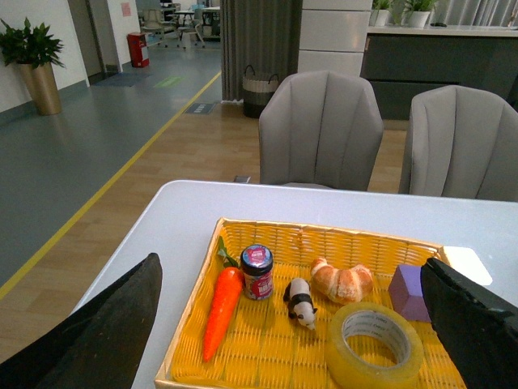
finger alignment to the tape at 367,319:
13.8 centimetres to the right / 28.7 centimetres down
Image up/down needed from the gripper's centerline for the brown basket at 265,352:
down
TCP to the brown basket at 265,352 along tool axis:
19.2 centimetres
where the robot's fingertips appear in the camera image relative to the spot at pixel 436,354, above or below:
above
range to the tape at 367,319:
43.2 centimetres
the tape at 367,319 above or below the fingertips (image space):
below
